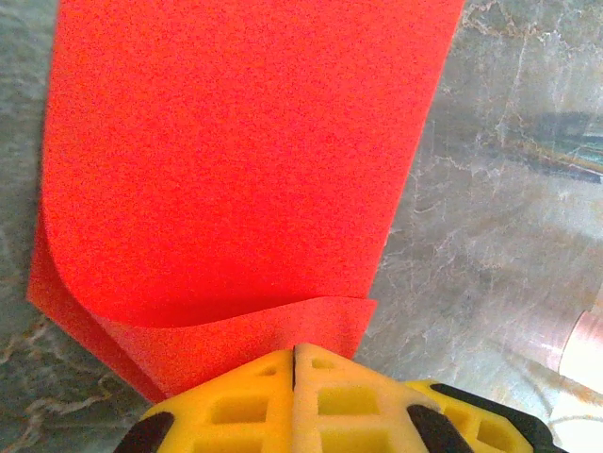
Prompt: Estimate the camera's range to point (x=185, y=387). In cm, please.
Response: 8.3 cm.

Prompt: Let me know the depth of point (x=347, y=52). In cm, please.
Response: 9.3 cm.

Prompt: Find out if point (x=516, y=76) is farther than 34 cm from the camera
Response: No.

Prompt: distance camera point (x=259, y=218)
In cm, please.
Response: 9.0 cm.

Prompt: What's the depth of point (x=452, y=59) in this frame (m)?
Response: 0.127 m.

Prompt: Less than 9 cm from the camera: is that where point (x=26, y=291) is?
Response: Yes.

